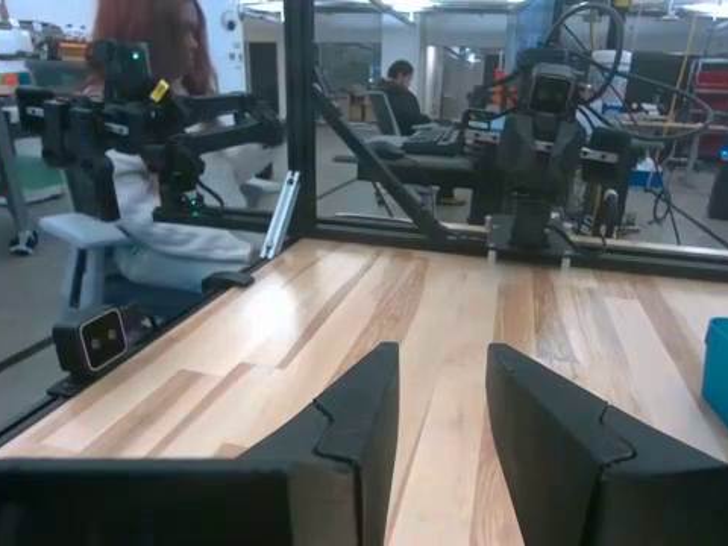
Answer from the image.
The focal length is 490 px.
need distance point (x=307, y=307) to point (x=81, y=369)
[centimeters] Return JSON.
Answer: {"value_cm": 22.9}
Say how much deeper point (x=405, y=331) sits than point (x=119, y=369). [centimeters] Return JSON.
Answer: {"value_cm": 7.3}
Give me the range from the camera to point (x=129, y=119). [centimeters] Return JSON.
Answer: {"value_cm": 63.0}
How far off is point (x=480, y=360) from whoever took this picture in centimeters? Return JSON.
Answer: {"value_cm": 46.2}
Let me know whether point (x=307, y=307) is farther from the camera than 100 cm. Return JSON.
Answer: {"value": false}
